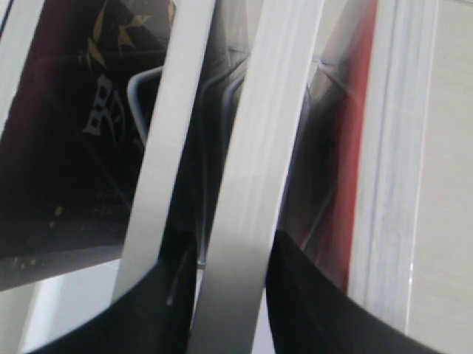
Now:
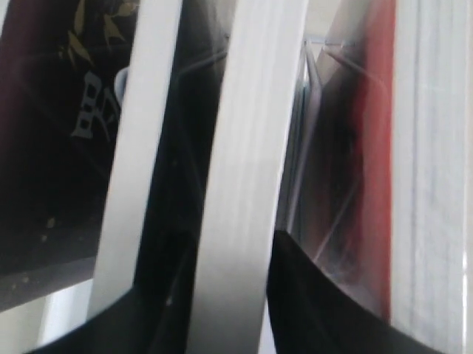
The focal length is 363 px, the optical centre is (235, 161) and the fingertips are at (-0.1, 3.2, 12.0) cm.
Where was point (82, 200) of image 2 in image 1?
[86, 193]
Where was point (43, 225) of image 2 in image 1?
[51, 212]
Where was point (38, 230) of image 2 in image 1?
[47, 217]
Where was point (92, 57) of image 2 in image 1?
[106, 62]
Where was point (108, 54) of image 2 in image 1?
[119, 60]
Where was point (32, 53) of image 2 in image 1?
[55, 55]
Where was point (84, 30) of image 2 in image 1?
[101, 38]
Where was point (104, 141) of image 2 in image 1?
[110, 139]
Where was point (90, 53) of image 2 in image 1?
[104, 58]
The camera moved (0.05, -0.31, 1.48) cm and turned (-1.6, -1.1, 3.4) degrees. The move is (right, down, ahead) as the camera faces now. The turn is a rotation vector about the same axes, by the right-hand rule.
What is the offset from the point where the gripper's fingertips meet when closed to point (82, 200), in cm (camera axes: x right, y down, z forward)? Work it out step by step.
In image 1: (86, 193)
Lens distortion: small
Corrected for the turn = (86, 193) rotated by (1.6, 1.1, -3.4) degrees = (96, 191)
Shift in x = 96 − 82 = 14 px
Pixels from centre = 96 − 235 = -139 px
Depth = (focal length × move right − pixels from centre × move ahead) / shift = (363 × 0.05 − (-139) × 1.48) / 14 = (18.15 − (-205.72)) / 14 = 223.87 / 14 = 16.0 cm
Right of the camera = (x − centre x) × depth / focal length = (82 − 235) × 16.0 / 363 = -6.7 cm
Down from the camera = (y − centre y) × depth / focal length = (200 − 161) × 16.0 / 363 = 1.7 cm
Offset = (right, down, depth) − fingertips = (-6.7, 1.7, 16.0) − (-0.1, 3.2, 12.0) = (-6.6, -1.5, 4.0) cm
Between the fingers? no
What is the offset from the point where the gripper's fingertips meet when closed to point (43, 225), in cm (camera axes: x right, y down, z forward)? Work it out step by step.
In image 1: (51, 212)
Lens distortion: small
Corrected for the turn = (51, 212) rotated by (1.6, 1.1, -3.4) degrees = (63, 212)
Shift in x = 63 − 43 = 20 px
Pixels from centre = 63 − 235 = -172 px
Depth = (focal length × move right − pixels from centre × move ahead) / shift = (363 × 0.05 − (-172) × 1.48) / 20 = (18.15 − (-254.56)) / 20 = 272.71 / 20 = 13.6 cm
Right of the camera = (x − centre x) × depth / focal length = (43 − 235) × 13.6 / 363 = -7.2 cm
Down from the camera = (y − centre y) × depth / focal length = (225 − 161) × 13.6 / 363 = 2.4 cm
Offset = (right, down, depth) − fingertips = (-7.2, 2.4, 13.6) − (-0.1, 3.2, 12.0) = (-7.1, -0.8, 1.6) cm
Between the fingers? no
